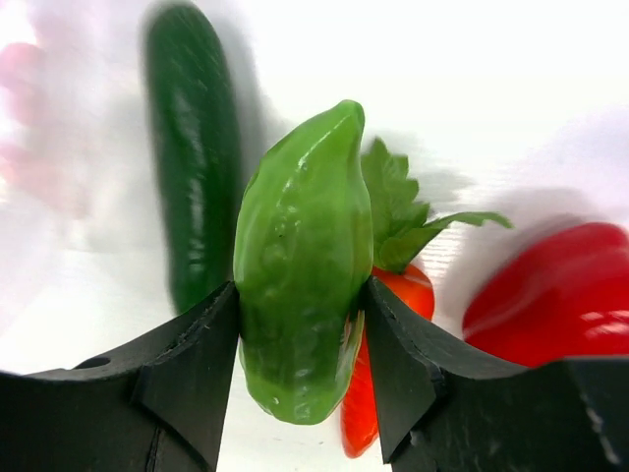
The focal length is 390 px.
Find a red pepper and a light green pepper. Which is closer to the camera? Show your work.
Red pepper: at (555, 304), depth ≈ 16.3 cm
Light green pepper: at (305, 240), depth ≈ 11.7 cm
Compare the depths: 11.7 < 16.3
Closer to the camera: light green pepper
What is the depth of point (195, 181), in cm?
17.7
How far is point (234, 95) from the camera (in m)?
0.188
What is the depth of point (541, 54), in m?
0.181
